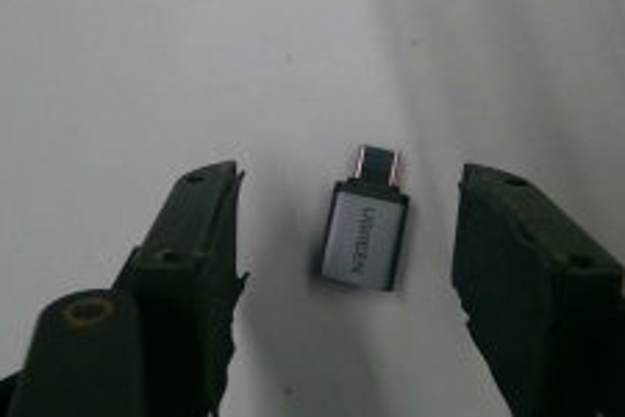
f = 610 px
Let's figure out how wide the small dark adapter is.
Answer:
It's about 1.3 cm across.
What is the length of the small dark adapter at its widest or tallest, whichever is longer?
Answer:
Approximately 2.6 cm.
